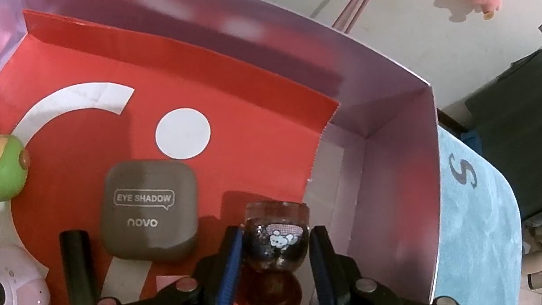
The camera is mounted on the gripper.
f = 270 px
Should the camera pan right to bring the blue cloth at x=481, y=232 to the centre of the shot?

yes

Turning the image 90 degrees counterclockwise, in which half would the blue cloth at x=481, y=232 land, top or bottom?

top

